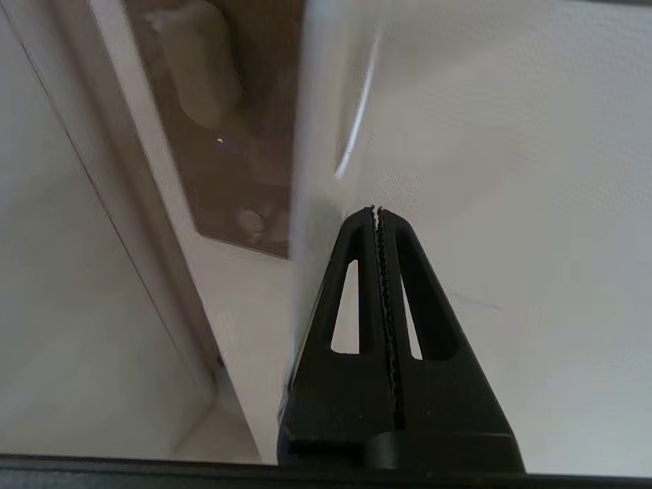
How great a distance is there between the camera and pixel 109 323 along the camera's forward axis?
70.8 centimetres

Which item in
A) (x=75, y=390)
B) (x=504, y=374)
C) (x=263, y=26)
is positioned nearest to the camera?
(x=263, y=26)

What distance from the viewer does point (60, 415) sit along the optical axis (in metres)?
0.677

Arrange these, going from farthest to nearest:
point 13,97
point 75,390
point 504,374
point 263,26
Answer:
point 75,390, point 13,97, point 504,374, point 263,26

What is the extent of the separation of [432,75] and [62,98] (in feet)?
1.721

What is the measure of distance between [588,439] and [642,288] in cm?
13.8

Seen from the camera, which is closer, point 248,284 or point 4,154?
point 248,284

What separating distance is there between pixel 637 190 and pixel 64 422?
809 millimetres

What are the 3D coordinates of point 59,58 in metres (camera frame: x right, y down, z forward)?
(-0.307, -0.214, 0.500)

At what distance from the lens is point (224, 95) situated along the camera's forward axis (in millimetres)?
180

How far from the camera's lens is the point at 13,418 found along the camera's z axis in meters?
0.611

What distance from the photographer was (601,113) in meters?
0.138

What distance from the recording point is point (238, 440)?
3.229 ft

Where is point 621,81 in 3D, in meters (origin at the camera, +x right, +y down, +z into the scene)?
(0.089, -0.049, 0.130)

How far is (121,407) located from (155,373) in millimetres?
81

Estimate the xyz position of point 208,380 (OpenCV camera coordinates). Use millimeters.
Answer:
(-275, 315, 1013)

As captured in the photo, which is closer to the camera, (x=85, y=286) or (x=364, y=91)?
(x=364, y=91)

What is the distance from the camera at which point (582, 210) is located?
16.3cm

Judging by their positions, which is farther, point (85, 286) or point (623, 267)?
point (85, 286)

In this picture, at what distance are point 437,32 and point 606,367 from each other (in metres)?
0.181

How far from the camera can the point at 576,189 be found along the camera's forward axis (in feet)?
0.520

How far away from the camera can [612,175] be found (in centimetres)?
14.9

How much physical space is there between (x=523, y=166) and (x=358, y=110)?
0.217 ft
